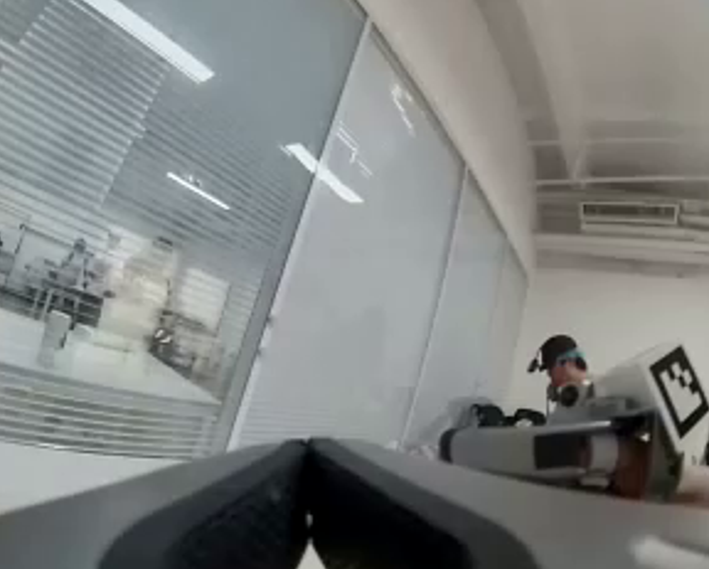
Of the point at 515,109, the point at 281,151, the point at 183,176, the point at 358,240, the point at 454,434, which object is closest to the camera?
the point at 454,434

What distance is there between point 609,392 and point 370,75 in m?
1.357

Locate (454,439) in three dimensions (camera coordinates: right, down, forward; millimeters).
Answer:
(61, 93, 217)

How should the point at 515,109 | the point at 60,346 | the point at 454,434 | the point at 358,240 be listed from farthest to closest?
the point at 515,109, the point at 358,240, the point at 60,346, the point at 454,434

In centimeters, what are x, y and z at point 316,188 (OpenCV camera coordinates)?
(-11.3, -29.5, 111.0)

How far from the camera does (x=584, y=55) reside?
219.0cm

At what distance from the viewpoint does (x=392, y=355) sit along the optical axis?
158.9 centimetres

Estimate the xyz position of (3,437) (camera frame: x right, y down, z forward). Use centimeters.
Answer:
(-64.2, 30.3, 48.7)

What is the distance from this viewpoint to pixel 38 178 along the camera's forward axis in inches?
20.93

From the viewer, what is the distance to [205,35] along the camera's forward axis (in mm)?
759

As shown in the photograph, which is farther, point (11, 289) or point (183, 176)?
point (183, 176)

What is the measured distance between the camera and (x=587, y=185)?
3331mm

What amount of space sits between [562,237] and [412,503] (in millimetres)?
3998

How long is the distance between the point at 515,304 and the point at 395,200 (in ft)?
7.525

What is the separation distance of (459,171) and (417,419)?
134.4 centimetres

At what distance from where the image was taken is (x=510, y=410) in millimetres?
3355

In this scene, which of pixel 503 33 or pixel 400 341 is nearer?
pixel 400 341

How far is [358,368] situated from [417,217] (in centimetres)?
71.2

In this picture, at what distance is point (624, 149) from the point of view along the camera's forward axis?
2.889 meters

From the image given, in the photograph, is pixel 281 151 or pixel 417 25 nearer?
pixel 281 151

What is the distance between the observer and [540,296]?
3652 mm

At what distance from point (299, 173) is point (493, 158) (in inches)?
71.17

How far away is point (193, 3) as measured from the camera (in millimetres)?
716
